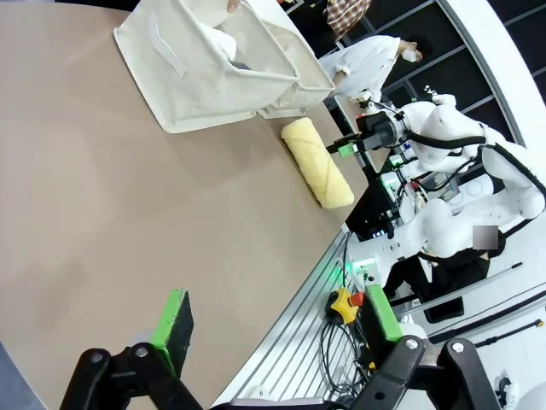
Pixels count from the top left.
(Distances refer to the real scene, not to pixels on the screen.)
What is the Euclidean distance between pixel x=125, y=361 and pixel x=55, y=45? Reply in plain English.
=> approx 42.1 centimetres
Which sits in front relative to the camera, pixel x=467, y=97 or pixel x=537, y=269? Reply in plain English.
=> Pixel x=537, y=269, it seems.
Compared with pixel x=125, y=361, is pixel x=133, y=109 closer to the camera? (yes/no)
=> no
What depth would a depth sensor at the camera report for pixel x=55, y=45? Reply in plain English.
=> Pixel x=55, y=45 sits about 30.3 centimetres away.
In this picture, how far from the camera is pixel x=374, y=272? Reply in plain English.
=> 103.8 centimetres.
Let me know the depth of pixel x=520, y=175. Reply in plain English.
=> Its depth is about 61.1 centimetres.
